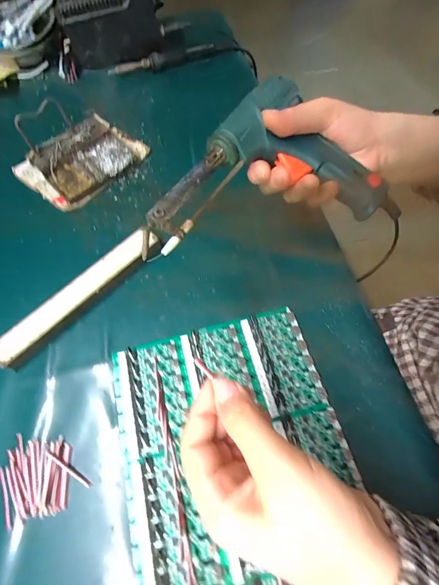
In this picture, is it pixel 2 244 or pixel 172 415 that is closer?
pixel 172 415

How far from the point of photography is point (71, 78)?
19.84 inches

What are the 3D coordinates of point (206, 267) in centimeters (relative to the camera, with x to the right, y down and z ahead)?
(-1.4, -2.8, 34.3)

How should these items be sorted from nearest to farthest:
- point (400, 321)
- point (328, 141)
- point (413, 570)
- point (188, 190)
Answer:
point (413, 570), point (188, 190), point (328, 141), point (400, 321)

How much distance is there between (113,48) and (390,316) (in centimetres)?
58.7

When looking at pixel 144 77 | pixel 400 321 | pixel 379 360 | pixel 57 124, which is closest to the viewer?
pixel 379 360

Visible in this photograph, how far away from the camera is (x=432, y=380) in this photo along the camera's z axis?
25.5 cm

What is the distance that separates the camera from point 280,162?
9.94 inches

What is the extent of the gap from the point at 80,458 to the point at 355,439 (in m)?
0.244

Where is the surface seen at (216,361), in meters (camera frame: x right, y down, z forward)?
(-0.003, 0.069, 0.292)

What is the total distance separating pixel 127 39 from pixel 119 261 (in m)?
0.389

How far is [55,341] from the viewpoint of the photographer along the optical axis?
0.307m

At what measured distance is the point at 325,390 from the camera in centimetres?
27.3

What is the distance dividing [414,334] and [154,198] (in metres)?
0.351

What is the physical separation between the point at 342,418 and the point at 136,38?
607 millimetres

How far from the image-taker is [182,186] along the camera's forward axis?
0.717 feet

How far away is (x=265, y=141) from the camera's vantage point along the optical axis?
0.241 metres

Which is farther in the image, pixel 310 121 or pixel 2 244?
pixel 2 244

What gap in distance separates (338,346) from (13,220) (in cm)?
41.7

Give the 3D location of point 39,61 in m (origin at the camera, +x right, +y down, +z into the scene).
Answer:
(-0.291, -0.372, 0.510)

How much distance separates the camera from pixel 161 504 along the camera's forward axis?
0.237 metres

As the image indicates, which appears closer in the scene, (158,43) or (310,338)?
(310,338)

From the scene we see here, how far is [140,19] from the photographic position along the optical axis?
486 mm
